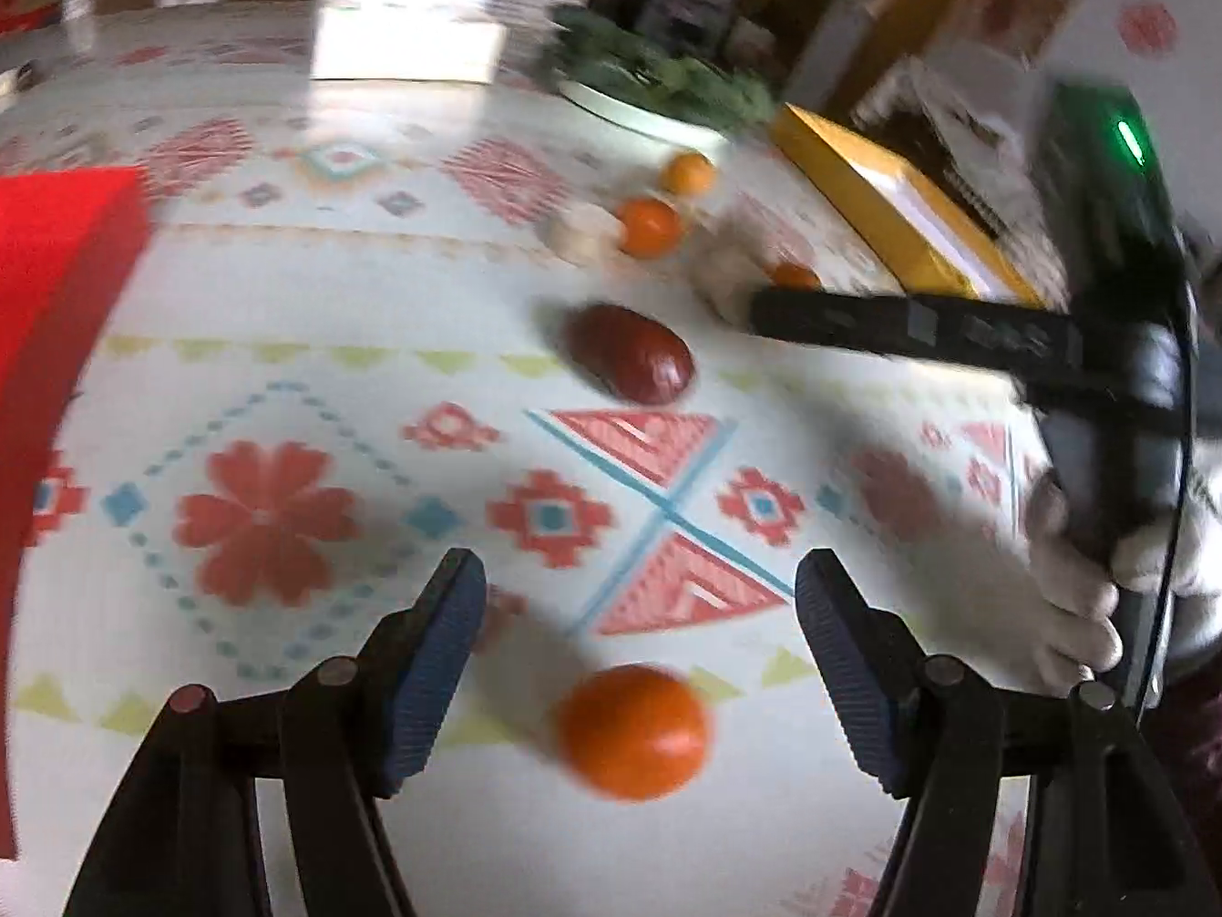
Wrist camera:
[request] Grasp planning: width of the dark fruit seen at (637, 357)?
[reply] 1.1 inches
